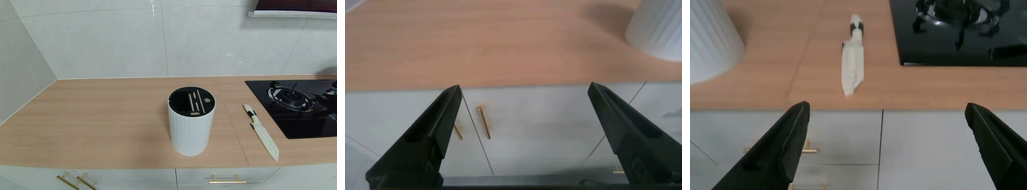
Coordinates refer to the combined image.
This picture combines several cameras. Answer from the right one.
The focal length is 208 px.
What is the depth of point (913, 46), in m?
0.437
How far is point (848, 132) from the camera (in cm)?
41.4
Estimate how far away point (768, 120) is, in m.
0.373
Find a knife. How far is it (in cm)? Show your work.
Position in the image: (853, 57)
Opposite edges: (841, 55), (863, 55)
Span in the image = 863 - 841 = 22 px
Physical span ≈ 4.3 cm
Distance from the camera = focal length * physical span / span in the image = 208 * 4.3 / 22 = 40.7 cm
